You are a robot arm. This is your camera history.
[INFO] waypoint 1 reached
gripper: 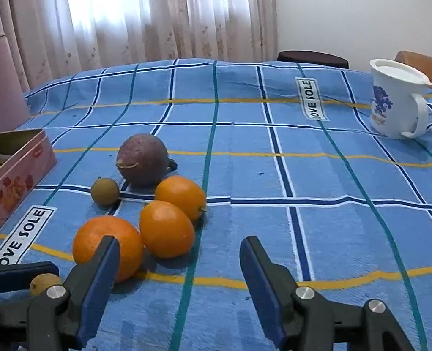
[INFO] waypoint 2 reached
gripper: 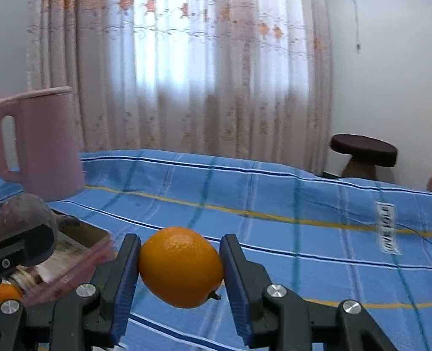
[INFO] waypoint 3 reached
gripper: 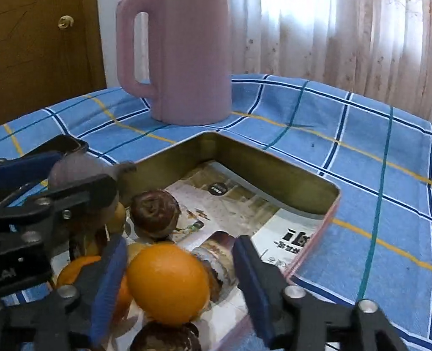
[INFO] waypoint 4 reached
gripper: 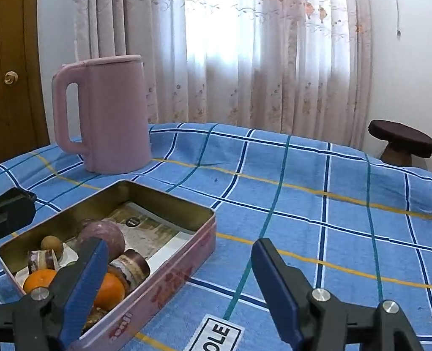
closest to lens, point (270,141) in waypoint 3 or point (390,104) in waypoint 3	point (270,141) in waypoint 3
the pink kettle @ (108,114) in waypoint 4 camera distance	0.415 meters
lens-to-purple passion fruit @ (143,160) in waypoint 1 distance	0.217 meters
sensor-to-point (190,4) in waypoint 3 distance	0.298 meters
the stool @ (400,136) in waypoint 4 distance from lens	1.569 meters
